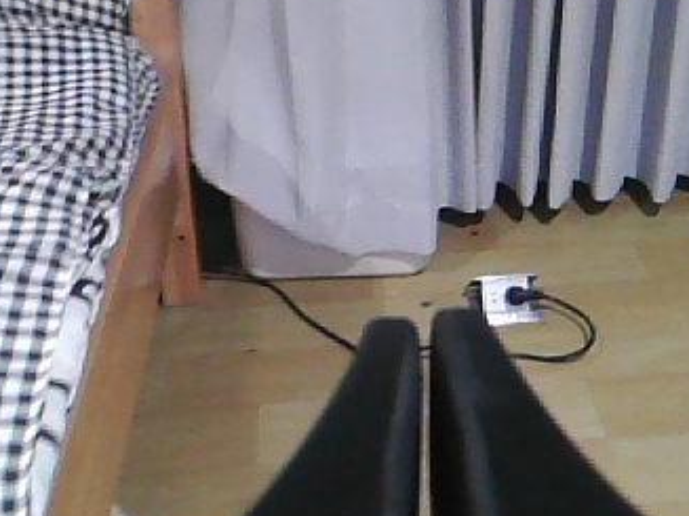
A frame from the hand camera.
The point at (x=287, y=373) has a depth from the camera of 165 cm.
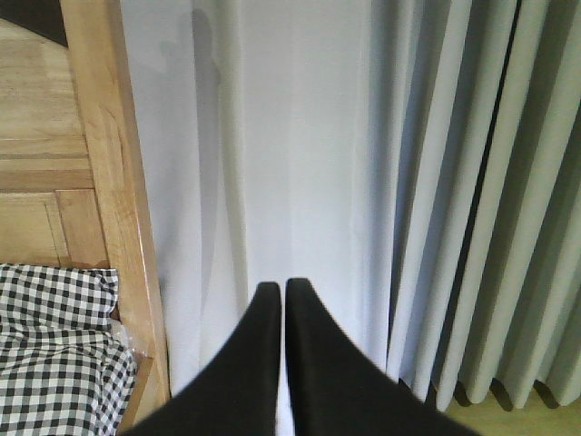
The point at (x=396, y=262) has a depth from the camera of 103 cm.
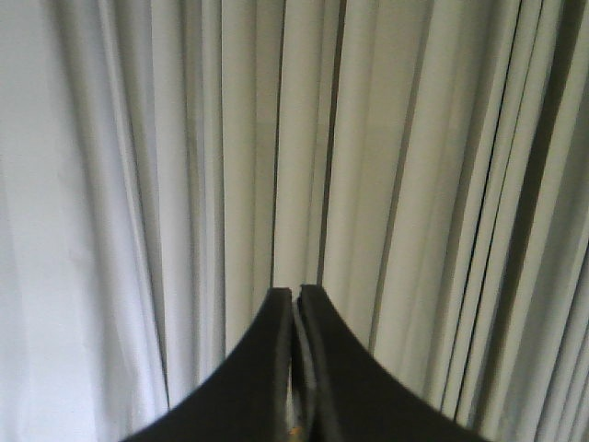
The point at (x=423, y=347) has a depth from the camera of 109 cm.
